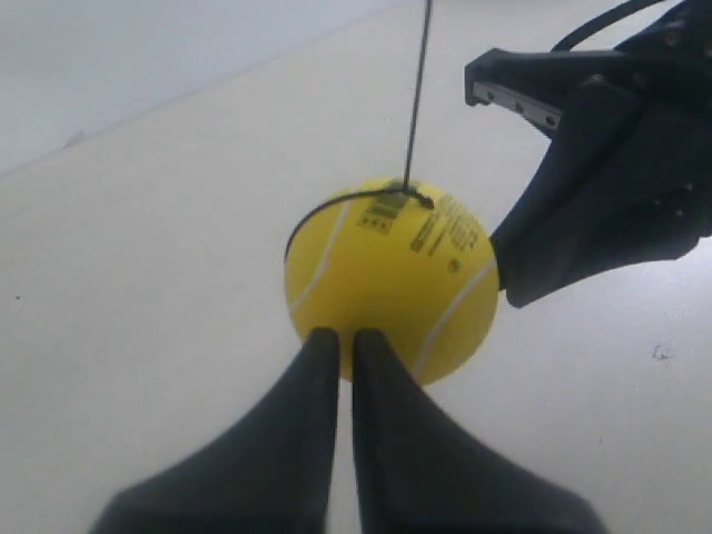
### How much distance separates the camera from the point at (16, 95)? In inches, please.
16.9 inches

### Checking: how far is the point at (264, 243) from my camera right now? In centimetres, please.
38.6 centimetres

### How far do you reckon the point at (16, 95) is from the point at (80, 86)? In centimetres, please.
5.3 centimetres

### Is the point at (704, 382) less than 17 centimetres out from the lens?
no

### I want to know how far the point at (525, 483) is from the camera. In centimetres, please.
6.1 centimetres

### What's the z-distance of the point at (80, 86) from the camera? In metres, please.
0.470 metres

